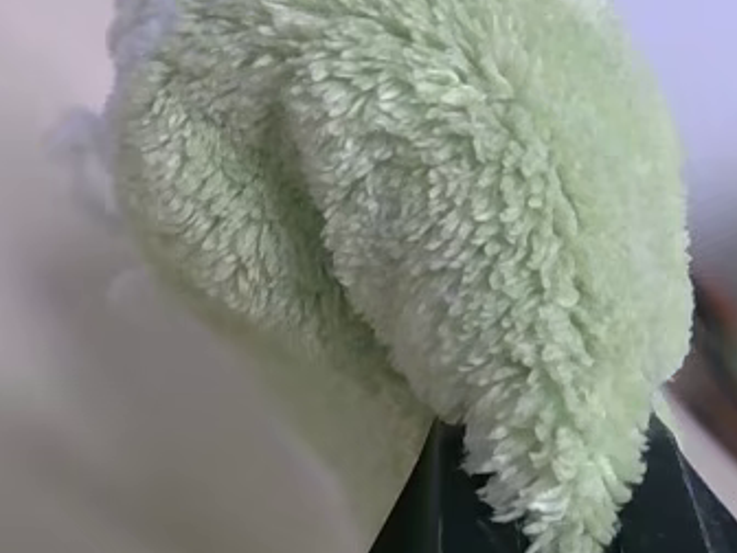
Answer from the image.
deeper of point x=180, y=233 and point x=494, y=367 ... point x=180, y=233
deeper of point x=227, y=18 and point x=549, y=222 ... point x=227, y=18
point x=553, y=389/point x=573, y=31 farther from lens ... point x=573, y=31
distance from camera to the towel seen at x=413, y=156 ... 8 centimeters
